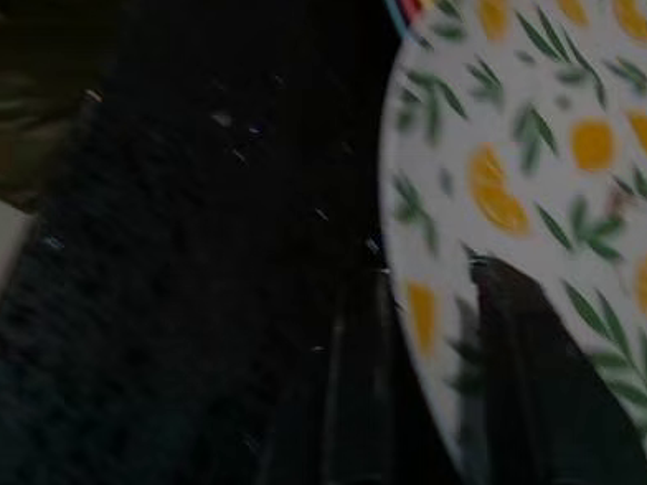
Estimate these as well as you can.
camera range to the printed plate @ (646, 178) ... 6.4 inches
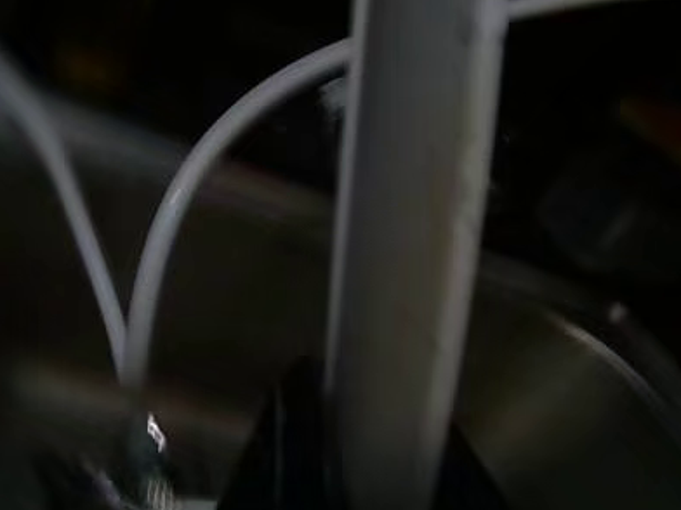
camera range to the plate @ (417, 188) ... 2.6 inches
